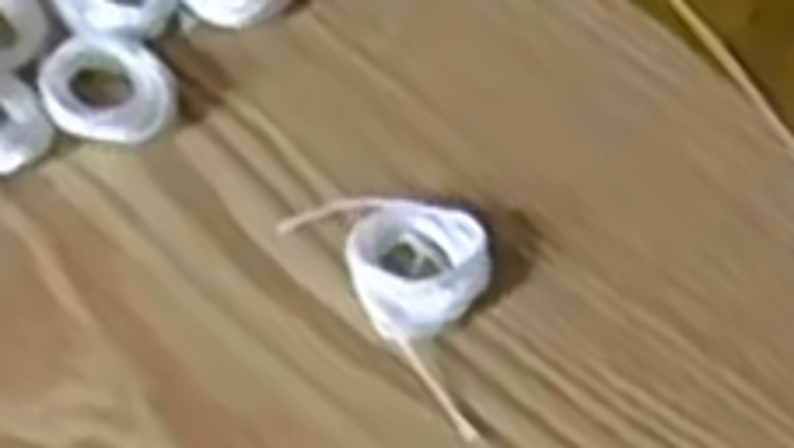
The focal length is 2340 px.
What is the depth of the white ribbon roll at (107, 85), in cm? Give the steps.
Endpoints: (37, 89), (178, 90)
Actual span: about 3.0 cm
Span in the image = sqrt((178 - 37)^2 + (90 - 89)^2) = 141 px
Distance from the camera = focal length * actual span / span in the image = 2340 * 3.0 / 141 = 49.8 cm
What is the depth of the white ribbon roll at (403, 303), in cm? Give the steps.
Endpoints: (283, 219), (483, 438)
Actual span: about 6.1 cm
Span in the image = sqrt((483 - 283)^2 + (438 - 219)^2) = 297 px
Distance from the camera = focal length * actual span / span in the image = 2340 * 6.1 / 297 = 48.1 cm
